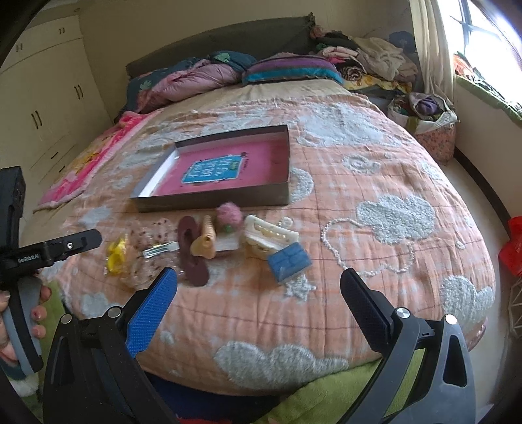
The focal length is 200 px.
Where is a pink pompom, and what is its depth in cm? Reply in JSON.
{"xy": [229, 214], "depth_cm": 27.2}
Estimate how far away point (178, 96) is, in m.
1.171
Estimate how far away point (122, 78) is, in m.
1.695
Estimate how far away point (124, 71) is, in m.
1.635
